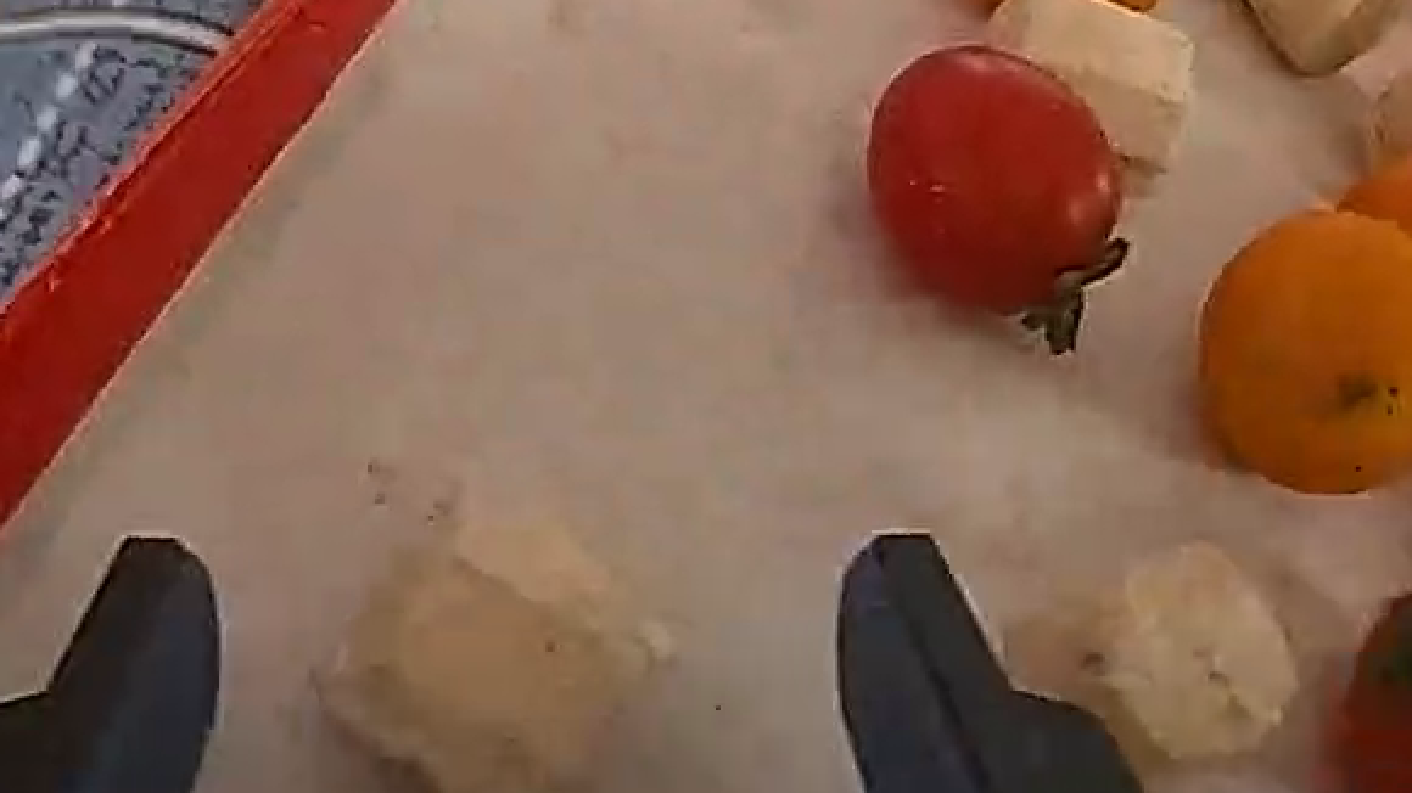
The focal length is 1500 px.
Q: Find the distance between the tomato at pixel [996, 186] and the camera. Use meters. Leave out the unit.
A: 0.165
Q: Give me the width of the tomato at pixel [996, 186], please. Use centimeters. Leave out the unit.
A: 3.4
